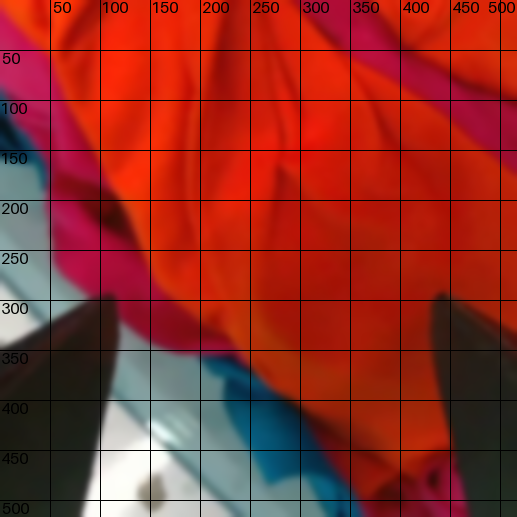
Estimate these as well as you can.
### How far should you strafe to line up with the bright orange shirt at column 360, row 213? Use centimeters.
right: 2.5

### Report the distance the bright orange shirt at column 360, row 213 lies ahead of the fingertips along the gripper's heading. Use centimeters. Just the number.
3.8

